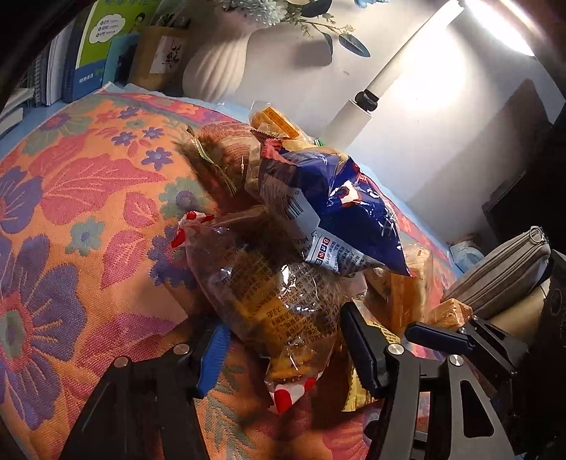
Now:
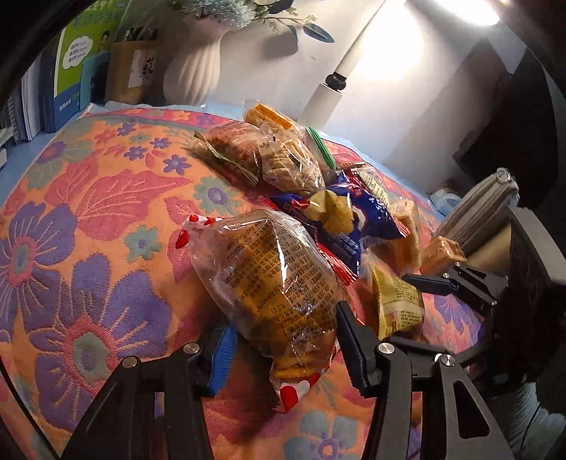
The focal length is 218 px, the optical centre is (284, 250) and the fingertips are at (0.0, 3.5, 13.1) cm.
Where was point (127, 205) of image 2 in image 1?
[89, 192]
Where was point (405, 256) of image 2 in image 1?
[405, 318]
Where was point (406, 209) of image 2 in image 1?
[418, 260]
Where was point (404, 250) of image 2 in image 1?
[405, 309]
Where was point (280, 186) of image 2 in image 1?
[262, 200]
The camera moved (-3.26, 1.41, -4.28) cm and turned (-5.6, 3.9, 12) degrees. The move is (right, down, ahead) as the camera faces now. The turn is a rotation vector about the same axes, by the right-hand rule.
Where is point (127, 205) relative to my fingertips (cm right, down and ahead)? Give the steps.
Match in image 1: (89, 192)
Lens distortion: too large to triangulate
Depth by eye: about 13.6 cm
Right of the camera: about -12.4 cm
Down from the camera: about -3.5 cm
From the fingertips = (right, down, depth) - fingertips = (-12.4, -3.5, 13.6) - (0.0, 3.5, 13.1) = (-12.4, -7.0, 0.5) cm
If I closed now, would that point be between the fingertips? no
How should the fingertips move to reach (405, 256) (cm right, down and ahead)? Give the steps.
Match in image 1: (405, 318)
Lens distortion: too large to triangulate
Depth by eye: about 21.9 cm
Right of the camera: about 13.7 cm
Down from the camera: about 0.7 cm
From the fingertips = (right, down, depth) - fingertips = (13.7, 0.7, 21.9) - (0.0, 3.5, 13.1) = (13.7, -2.8, 8.8) cm
If I closed now, would that point be between the fingertips? no
